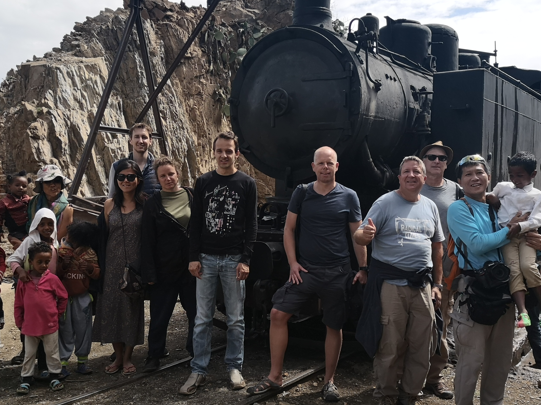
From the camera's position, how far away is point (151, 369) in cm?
464

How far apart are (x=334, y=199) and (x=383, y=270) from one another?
0.64 metres

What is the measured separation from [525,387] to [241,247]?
252 cm

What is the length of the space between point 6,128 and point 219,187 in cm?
836

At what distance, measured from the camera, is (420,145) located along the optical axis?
19.8ft

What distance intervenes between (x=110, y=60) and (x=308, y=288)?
12744 mm

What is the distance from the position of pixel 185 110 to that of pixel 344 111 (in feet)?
40.3

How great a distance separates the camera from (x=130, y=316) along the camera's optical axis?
462cm

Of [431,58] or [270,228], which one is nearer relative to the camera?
[270,228]

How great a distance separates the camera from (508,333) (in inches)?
143

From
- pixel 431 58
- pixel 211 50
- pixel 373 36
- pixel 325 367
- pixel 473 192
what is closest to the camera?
pixel 473 192

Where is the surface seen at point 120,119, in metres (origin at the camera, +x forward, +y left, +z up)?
(14.44, 3.88, 2.15)

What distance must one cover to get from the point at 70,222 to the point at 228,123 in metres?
13.3

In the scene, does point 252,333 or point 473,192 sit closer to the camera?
point 473,192

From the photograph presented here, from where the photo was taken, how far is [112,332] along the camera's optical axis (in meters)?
4.62

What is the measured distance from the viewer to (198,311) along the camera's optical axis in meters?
4.36

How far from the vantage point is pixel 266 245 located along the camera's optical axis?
4561 mm

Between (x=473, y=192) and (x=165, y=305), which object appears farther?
(x=165, y=305)

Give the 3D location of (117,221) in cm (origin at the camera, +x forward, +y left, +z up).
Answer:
(465, 128, -16)

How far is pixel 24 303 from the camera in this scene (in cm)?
436

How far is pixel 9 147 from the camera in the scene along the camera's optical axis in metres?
10.9

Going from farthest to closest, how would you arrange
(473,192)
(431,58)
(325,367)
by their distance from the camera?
1. (431,58)
2. (325,367)
3. (473,192)

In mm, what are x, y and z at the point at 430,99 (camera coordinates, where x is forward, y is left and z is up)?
(6196, -1759, 1134)
